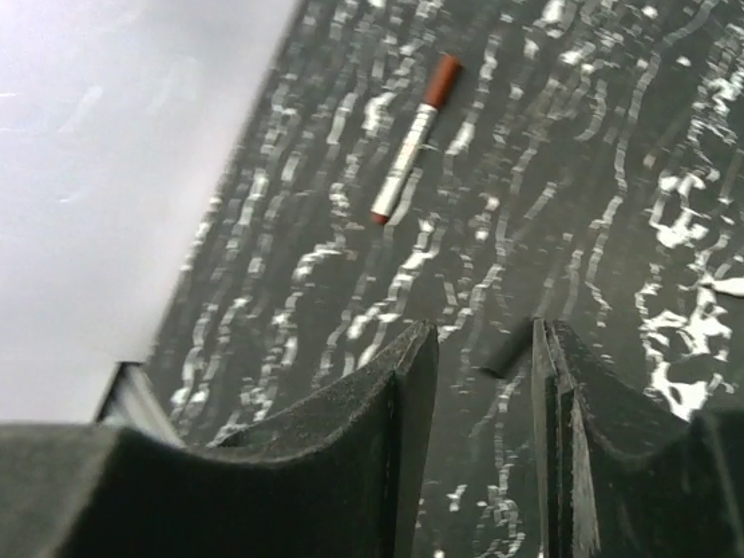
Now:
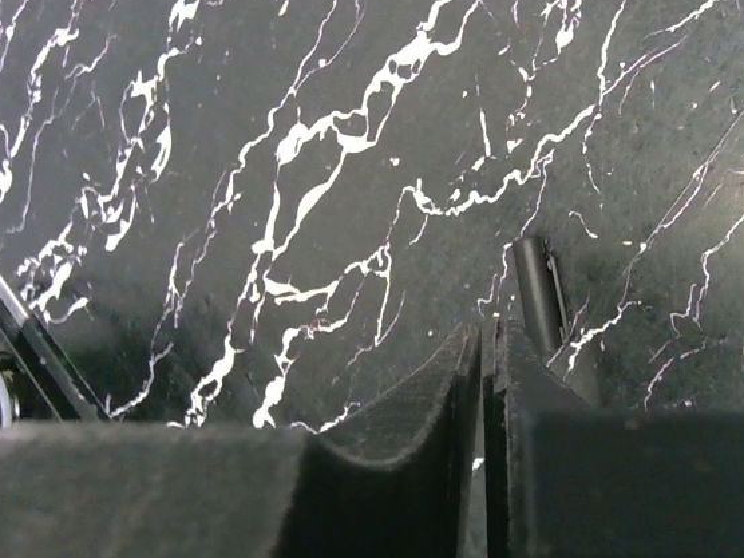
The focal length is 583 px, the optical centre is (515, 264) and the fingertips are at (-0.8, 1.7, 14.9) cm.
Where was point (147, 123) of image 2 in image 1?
[282, 338]
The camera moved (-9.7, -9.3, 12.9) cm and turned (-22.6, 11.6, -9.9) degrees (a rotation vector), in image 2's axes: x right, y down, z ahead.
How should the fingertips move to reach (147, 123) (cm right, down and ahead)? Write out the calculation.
In image 1: (282, 338)
Lens distortion: small
Corrected for the turn = (282, 338) rotated by (22.6, -11.6, 9.9) degrees = (126, 38)
Shift in y = 38 - 123 = -85 px
Pixels from centre = 38 - 264 = -226 px
Depth = (focal length · move down - pixels from centre · move ahead) / shift = (583 · (-9.3) - (-226) · 12.9) / (-85) = (-5421.9 - (-2915.4)) / (-85) = -2506.5 / (-85) = 29.5 cm
Right of the camera ≈ -18.9 cm
Down from the camera ≈ -7.2 cm
Offset = (right, down, depth) - fingertips = (-18.9, -7.2, 29.5) - (-0.8, 1.7, 14.9) = (-18.1, -8.9, 14.6) cm
Would closing now pinch that exact spot? no
